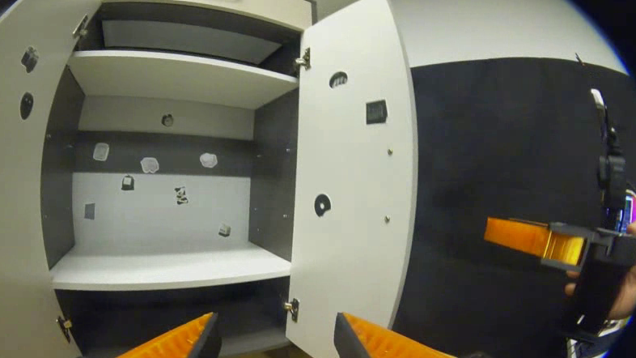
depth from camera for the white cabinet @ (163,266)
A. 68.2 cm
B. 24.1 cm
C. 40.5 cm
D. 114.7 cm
C
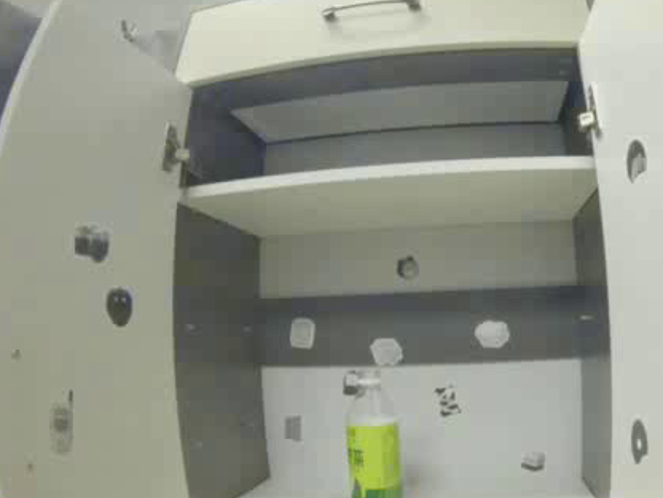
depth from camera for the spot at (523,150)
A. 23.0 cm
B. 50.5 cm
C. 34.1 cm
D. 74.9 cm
D
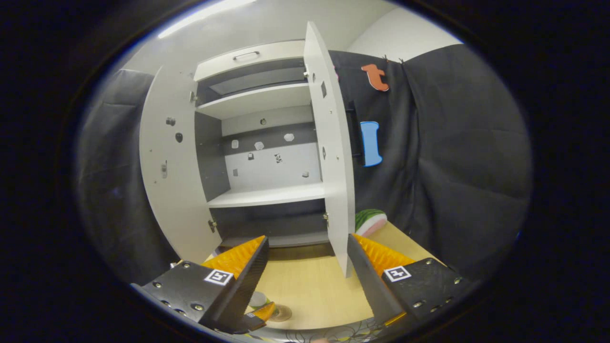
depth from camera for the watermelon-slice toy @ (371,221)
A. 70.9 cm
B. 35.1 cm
A
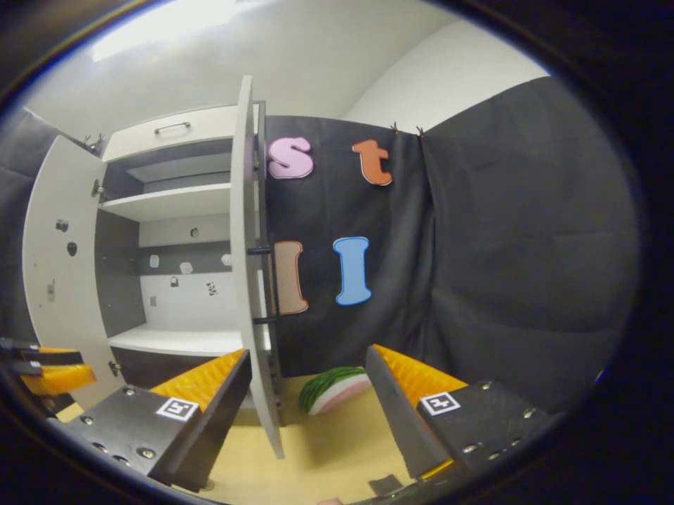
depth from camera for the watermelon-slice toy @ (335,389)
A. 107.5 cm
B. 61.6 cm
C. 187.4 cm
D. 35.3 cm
B
